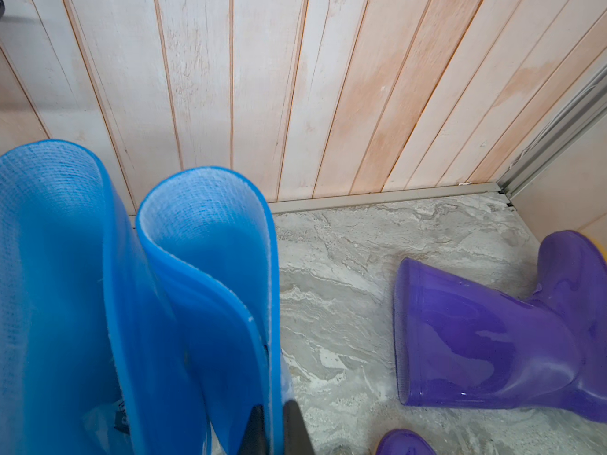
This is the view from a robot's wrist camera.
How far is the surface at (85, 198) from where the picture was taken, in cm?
12
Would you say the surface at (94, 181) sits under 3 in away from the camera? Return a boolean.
False
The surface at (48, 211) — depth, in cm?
12
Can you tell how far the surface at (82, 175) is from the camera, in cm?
12
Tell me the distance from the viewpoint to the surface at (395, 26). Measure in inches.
14
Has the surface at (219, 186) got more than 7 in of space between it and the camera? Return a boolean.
False
